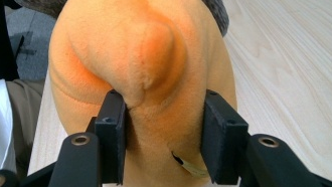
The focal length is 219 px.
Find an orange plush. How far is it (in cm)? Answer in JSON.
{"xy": [138, 43], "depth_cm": 7.6}
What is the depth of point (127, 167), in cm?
9.7
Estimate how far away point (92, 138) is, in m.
0.07
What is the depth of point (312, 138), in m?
0.18
